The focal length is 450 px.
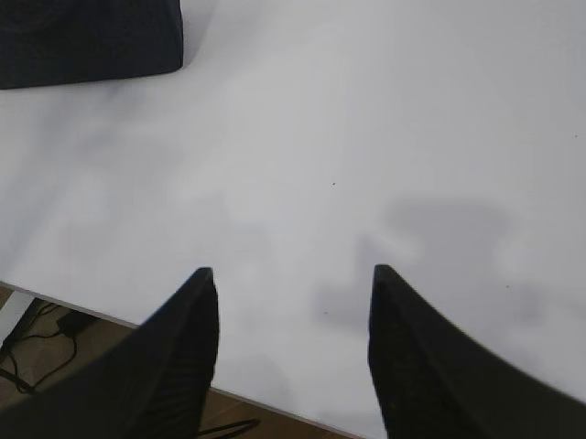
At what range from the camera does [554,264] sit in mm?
364

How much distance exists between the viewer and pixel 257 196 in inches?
16.26

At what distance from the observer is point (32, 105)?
0.491 metres

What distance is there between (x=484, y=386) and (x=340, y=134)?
15.50 inches

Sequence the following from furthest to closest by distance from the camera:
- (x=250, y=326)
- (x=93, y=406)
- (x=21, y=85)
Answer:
1. (x=21, y=85)
2. (x=250, y=326)
3. (x=93, y=406)

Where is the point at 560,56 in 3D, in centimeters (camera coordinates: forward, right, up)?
(50.0, 29.3, 16.2)

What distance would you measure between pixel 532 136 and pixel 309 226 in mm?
237

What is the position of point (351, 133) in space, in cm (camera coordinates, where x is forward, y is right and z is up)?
(45.0, 5.6, 6.9)

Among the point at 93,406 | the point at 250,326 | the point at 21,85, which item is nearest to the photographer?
the point at 93,406

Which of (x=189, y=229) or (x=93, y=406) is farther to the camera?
(x=189, y=229)

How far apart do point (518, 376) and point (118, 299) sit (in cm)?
34.5

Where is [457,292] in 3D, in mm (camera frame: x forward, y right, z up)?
(355, 127, -70)

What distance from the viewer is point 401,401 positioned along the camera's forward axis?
94mm

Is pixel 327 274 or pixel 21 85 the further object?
pixel 21 85

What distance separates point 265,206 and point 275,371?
0.144 m

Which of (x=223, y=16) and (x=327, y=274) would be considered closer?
(x=327, y=274)

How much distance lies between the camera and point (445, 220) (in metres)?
0.390

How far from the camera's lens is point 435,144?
1.438 feet

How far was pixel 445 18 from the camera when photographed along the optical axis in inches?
21.47

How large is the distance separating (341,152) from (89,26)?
0.274 metres

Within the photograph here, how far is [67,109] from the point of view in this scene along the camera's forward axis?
487 millimetres

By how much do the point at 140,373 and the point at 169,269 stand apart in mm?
314

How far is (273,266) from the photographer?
0.373 meters
